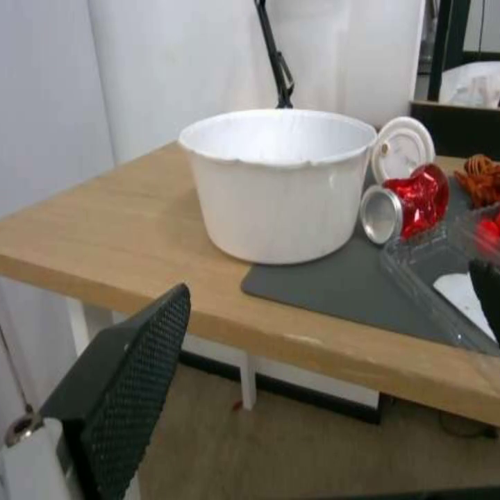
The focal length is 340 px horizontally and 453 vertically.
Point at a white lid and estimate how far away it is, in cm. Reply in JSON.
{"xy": [404, 144], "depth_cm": 47.8}
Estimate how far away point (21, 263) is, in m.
0.378
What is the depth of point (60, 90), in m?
0.926
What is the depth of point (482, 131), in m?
0.675
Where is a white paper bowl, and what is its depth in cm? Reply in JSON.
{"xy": [279, 172], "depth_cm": 30.3}
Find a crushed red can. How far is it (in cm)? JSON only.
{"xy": [404, 207], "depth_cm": 37.4}
